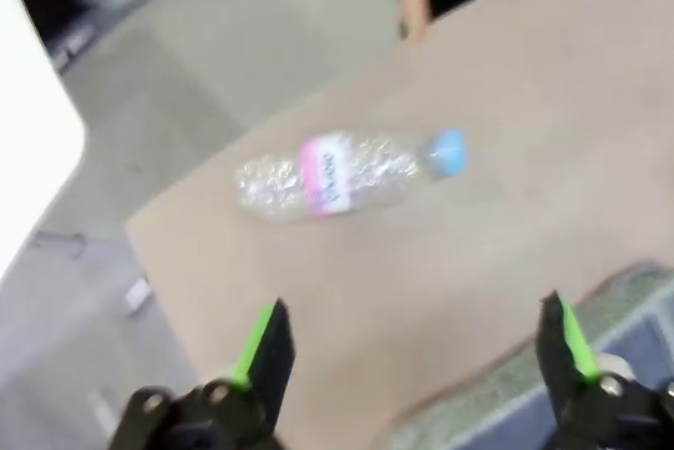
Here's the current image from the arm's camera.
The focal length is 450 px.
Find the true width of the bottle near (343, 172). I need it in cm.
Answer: 5.7 centimetres
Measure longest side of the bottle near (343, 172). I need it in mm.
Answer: 170 millimetres
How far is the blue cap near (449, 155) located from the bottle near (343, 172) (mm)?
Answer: 77 millimetres
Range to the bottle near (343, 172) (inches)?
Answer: 12.5 inches
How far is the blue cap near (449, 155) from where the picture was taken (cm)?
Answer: 32.3 centimetres
